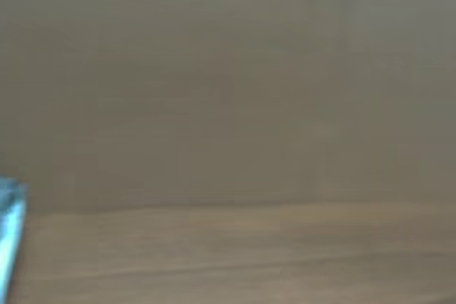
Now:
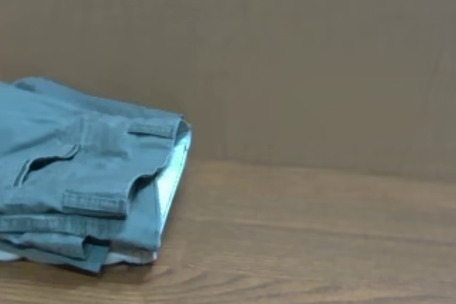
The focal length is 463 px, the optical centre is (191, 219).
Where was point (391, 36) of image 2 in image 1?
[191, 94]
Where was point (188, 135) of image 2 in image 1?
[20, 202]
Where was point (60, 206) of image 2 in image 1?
out of view
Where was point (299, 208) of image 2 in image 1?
[132, 252]
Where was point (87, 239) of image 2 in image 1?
out of view
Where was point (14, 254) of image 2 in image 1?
out of view
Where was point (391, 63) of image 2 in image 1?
[195, 116]
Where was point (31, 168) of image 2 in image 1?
out of view
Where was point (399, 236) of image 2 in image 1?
[218, 266]
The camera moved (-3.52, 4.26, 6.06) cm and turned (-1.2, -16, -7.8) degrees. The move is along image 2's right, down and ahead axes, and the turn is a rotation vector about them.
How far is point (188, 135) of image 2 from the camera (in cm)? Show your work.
Match in image 1: (20, 202)
Lens distortion: small
Without the rotation = (20, 202) rotated by (1.2, 16, 7.8) degrees = (160, 180)
Parallax in y = 180 - 135 = 45 px
Pixels from centre = 180 - 219 = -39 px
Depth = (focal length × move down - pixels from centre × move ahead) / parallax = (463 × 4.26 - (-39) × 6.06) / 45 = (1972.38 - (-236.34)) / 45 = 2208.72 / 45 = 49.1 cm
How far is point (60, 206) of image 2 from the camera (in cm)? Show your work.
Match in image 1: out of view, so can't triangulate
Estimated depth ≈ 34.9 cm
